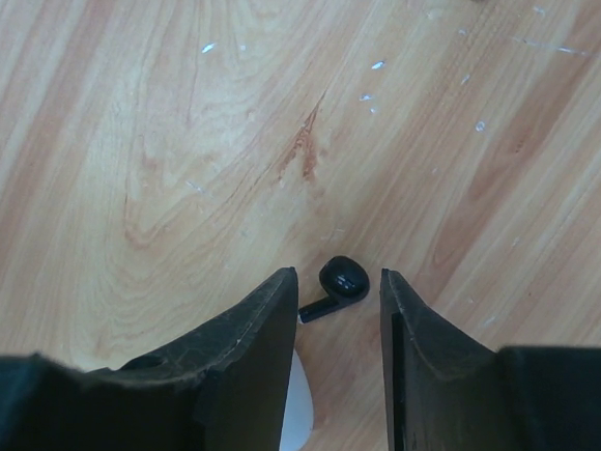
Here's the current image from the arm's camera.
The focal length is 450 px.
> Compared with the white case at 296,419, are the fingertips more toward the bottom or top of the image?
top
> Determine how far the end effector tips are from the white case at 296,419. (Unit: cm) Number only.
5.4
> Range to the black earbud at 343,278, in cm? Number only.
15.8
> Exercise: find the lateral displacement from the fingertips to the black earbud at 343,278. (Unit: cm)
right 0.3
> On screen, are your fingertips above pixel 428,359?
yes
